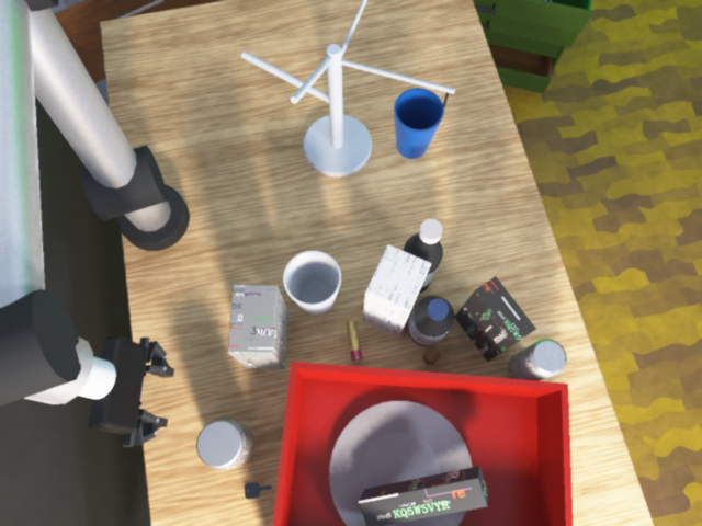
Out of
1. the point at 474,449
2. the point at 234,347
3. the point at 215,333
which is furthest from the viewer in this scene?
the point at 215,333

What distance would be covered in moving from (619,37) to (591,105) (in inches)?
13.31

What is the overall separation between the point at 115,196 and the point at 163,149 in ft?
0.84

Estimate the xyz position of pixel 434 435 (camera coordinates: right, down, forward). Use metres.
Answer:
(0.132, 0.272, 0.917)

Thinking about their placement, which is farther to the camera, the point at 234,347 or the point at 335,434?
the point at 335,434

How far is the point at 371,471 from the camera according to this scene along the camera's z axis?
906mm

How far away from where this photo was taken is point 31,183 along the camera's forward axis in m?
0.56

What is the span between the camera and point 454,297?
3.278 ft

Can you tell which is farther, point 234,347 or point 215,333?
point 215,333

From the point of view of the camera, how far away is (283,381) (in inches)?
37.58

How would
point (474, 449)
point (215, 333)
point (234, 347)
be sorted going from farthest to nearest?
point (215, 333)
point (474, 449)
point (234, 347)

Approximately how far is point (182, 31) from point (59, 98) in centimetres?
53.2

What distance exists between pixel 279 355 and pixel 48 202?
53.9 centimetres

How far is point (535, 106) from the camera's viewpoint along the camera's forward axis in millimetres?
2173

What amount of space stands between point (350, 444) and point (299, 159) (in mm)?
513

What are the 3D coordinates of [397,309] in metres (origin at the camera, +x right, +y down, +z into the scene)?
(0.065, 0.065, 0.815)

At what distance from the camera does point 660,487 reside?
5.792ft

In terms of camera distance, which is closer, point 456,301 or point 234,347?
point 234,347

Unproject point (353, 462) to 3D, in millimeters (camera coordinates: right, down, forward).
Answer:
(4, 311, 906)

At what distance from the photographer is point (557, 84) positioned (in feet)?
7.23

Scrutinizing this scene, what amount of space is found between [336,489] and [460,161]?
60.9 centimetres

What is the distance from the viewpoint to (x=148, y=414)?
671 mm

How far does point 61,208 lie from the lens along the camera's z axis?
1111 millimetres
